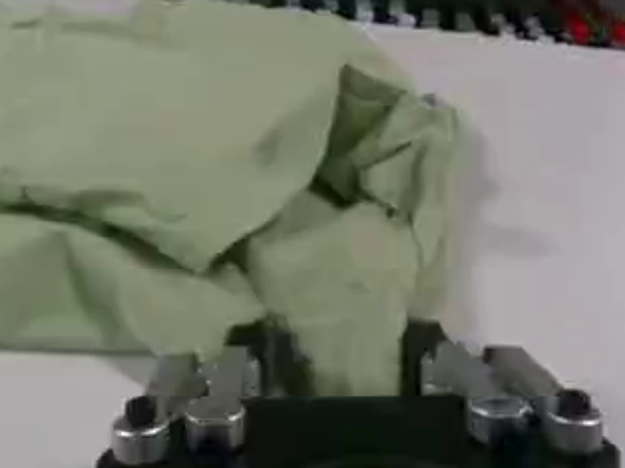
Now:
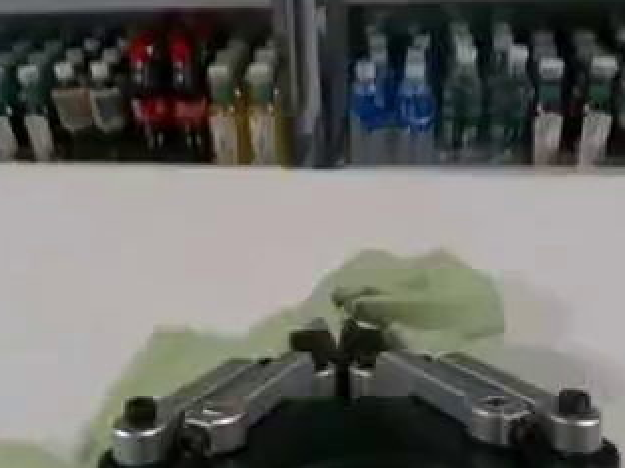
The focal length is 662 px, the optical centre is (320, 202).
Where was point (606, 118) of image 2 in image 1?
hidden
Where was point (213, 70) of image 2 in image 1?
hidden
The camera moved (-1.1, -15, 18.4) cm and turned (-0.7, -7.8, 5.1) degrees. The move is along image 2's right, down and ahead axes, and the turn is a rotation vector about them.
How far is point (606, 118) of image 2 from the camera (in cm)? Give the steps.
In image 1: hidden, so can't triangulate
Estimated depth ≈ 106.9 cm
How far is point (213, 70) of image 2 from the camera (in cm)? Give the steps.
In image 1: hidden, so can't triangulate
Estimated depth ≈ 113.4 cm
